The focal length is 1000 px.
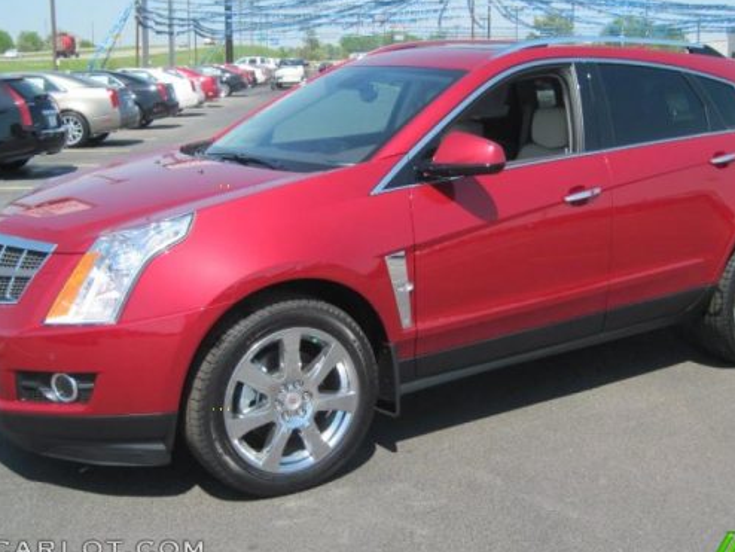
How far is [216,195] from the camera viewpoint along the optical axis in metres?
3.96

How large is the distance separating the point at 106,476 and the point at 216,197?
1267mm

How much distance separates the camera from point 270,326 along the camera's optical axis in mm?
3846

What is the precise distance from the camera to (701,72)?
17.9 feet

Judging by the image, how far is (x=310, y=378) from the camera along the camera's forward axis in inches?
158

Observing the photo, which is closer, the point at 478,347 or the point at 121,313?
the point at 121,313

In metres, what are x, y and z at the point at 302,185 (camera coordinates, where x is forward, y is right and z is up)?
(4.03, -0.26, 0.37)

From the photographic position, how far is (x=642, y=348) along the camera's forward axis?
6.00m

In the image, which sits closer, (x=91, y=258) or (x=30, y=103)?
(x=91, y=258)

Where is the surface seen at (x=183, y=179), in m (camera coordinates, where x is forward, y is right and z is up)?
(4.31, -0.79, 0.42)

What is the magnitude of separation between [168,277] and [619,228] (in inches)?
89.4

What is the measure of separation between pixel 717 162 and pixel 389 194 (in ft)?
6.75

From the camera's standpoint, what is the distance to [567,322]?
15.7ft

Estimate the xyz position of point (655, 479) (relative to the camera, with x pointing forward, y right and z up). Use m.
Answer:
(4.13, 1.19, -0.84)

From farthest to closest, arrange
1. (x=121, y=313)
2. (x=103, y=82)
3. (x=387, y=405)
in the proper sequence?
(x=103, y=82)
(x=387, y=405)
(x=121, y=313)

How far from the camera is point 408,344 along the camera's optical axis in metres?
4.25

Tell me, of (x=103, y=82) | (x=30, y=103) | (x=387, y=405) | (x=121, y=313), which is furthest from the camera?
(x=103, y=82)

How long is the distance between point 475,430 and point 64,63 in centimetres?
7547

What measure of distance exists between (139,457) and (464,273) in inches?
61.1

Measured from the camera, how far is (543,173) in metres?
4.60

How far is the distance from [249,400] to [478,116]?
1.78 meters

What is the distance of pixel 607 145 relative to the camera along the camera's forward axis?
485cm

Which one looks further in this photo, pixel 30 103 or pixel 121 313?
pixel 30 103
